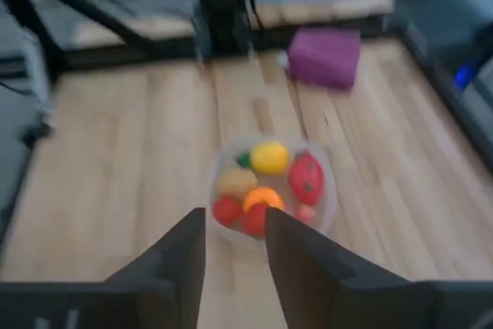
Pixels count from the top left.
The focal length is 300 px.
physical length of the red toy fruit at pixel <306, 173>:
7.3 cm.
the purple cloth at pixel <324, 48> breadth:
13.0 cm.
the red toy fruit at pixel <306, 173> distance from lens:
40.1 cm.
